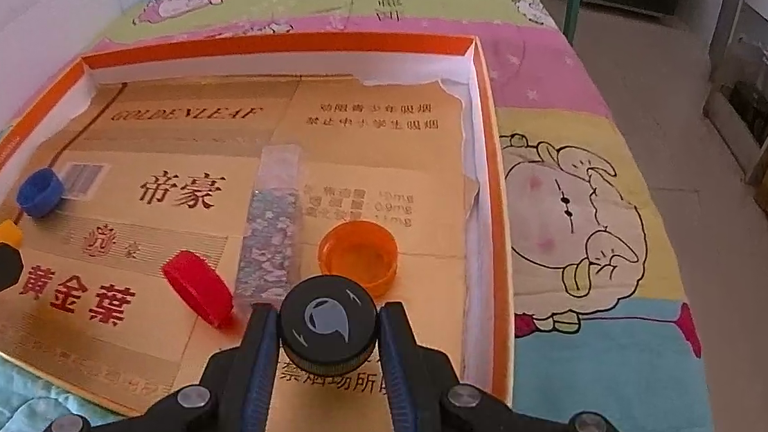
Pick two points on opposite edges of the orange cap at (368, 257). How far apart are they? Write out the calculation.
Physical size ≈ 3.1 cm
Edge pixels: (324, 235), (396, 272)
Size in pixels = √((396 - 324)² + (272 - 235)²) = 81 px
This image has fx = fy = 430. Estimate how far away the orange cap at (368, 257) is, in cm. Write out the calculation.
Distance from the camera = focal length × physical size / size in pixels = 430 × 3.1 / 81 = 16.5 cm
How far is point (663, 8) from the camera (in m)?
1.431
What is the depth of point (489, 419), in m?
0.069
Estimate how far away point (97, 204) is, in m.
0.210
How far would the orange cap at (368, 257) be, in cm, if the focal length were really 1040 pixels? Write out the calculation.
Distance from the camera = focal length × physical size / size in pixels = 1040 × 3.1 / 81 = 39.8 cm
